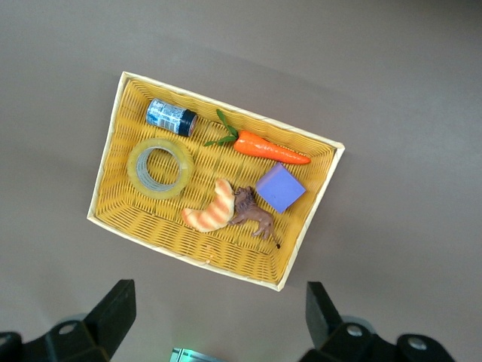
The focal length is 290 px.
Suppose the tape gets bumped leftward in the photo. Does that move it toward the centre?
no
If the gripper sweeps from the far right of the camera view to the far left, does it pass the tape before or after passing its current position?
after
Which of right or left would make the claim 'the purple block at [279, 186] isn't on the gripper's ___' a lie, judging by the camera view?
right
